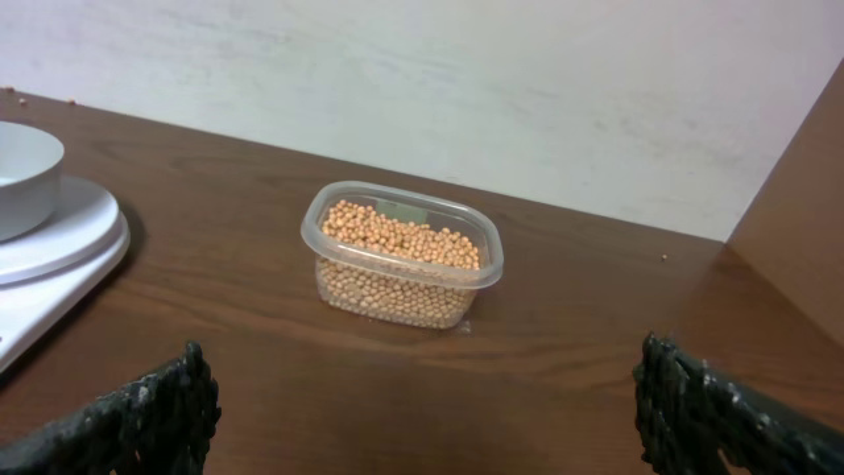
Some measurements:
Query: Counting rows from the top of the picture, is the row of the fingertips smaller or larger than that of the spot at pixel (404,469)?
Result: Smaller.
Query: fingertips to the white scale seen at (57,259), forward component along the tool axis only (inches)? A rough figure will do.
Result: 7 in.
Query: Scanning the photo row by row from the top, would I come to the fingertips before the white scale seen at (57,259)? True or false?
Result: False.
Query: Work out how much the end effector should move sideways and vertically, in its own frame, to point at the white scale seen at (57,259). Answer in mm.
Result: Left 235 mm and down 57 mm.
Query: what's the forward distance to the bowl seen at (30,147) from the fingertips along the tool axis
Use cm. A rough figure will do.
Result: 23 cm.
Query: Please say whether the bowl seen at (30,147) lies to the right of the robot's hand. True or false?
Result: False.
